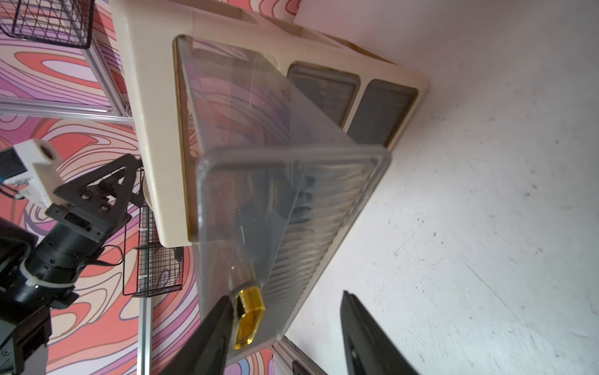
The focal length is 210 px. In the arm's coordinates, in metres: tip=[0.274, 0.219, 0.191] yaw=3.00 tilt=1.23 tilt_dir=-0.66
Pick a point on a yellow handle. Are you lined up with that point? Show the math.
Yellow handle: at (248, 320)
Where the gripper would land if it went straight down: (508, 259)
Offset right in the picture ≈ -0.009 m
Offset up in the picture ≈ -0.007 m
Picture right, in the arm's axes = (cos(yaw), sin(yaw)) = (cos(3.00), sin(3.00)) = (-0.990, 0.141)
Picture up, in the arm's axes = (-sin(yaw), cos(yaw)) = (-0.141, -0.990)
Move = offset right · picture right + offset up · picture up = -0.009 · (-0.990, 0.141) + (-0.007) · (-0.141, -0.990) = (0.010, 0.006) m
Target = tip + move = (0.274, 0.219) + (0.010, 0.006) = (0.284, 0.225) m
Distance to move = √(0.010² + 0.006²) = 0.012 m
Lined up (within 0.02 m)? 0.012 < 0.02, so yes
